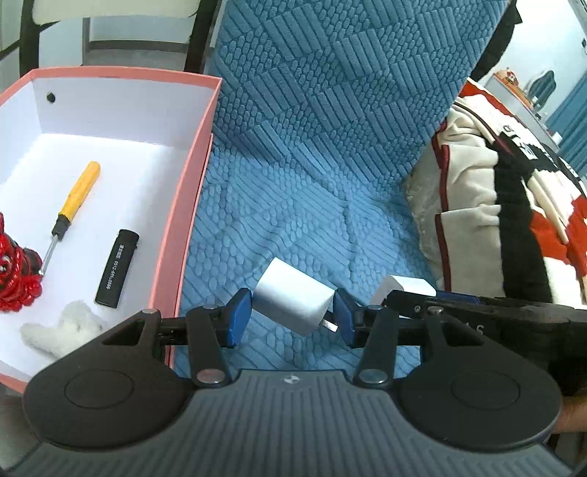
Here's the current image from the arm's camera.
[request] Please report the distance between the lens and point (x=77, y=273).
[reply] Maybe 21.1 cm.
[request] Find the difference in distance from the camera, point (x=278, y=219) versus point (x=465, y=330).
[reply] Around 27.0 cm deeper.
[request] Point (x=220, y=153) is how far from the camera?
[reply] I'd estimate 38.4 cm.
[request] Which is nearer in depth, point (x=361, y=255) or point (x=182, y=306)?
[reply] It looks like point (x=182, y=306) is nearer.
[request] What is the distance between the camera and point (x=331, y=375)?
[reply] It's roughly 6.1 cm from the lens.
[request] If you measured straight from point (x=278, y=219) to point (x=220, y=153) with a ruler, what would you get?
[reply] roughly 13.9 cm
